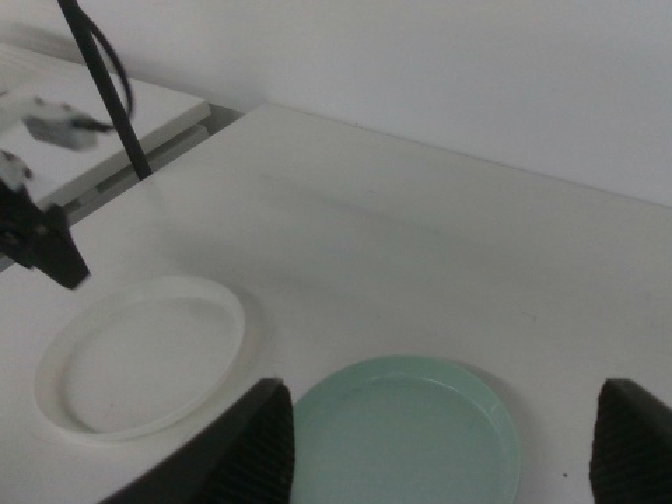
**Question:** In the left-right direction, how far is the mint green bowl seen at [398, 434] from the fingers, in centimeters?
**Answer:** 2 cm left

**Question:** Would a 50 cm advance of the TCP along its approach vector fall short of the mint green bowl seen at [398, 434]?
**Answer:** no

